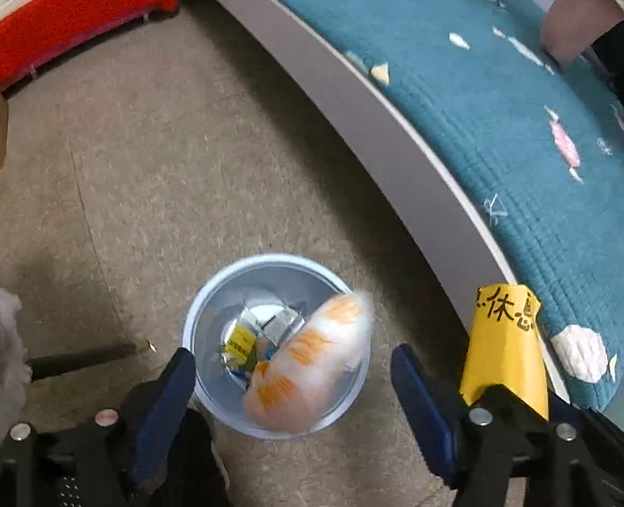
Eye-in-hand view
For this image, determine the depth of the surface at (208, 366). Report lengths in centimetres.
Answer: Approx. 46.7 cm.
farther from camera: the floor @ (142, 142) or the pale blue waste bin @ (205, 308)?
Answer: The floor.
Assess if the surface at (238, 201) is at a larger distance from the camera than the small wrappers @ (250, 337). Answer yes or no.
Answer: Yes.
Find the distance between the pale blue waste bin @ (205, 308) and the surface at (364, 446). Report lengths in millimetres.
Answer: Approx. 461 mm.
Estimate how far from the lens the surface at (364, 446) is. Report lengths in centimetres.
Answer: Approx. 59.9 cm.
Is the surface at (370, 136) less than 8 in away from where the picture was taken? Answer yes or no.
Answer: No.
